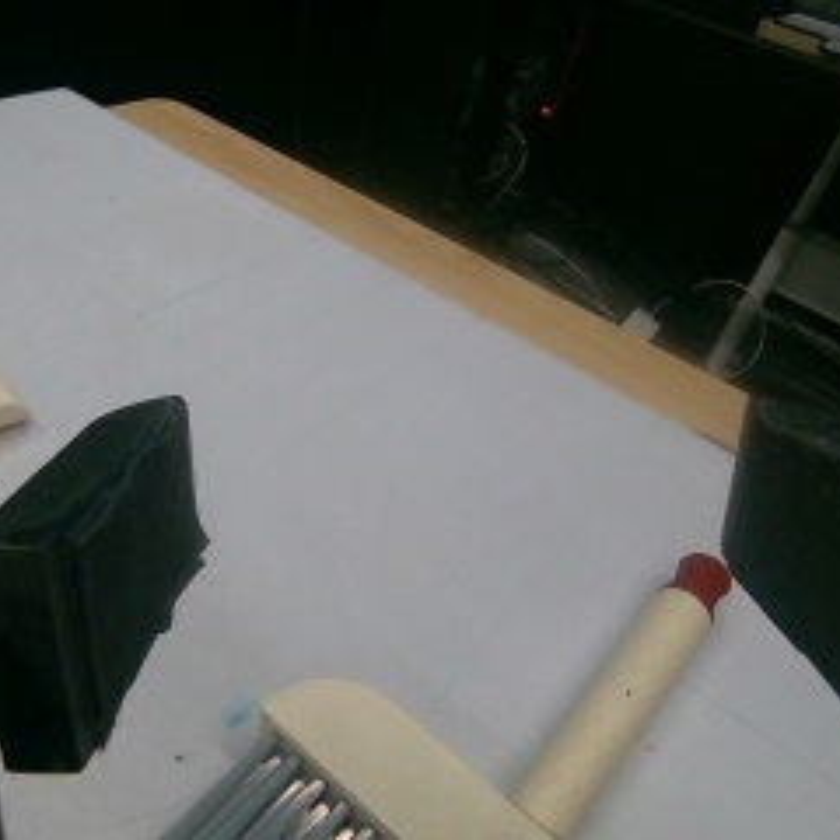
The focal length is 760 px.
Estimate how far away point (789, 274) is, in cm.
149.7
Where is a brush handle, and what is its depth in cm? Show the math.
Pixel: (579, 761)
Endpoints: (601, 673), (653, 709)
Apparent span = sqrt((653 - 601)**2 + (709 - 673)**2) = 63 px
Physical span ~ 2.0 cm
Distance = focal length * physical span / apparent span = 760 * 2.0 / 63 = 24.1 cm
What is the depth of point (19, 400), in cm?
33.0
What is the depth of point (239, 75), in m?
1.505
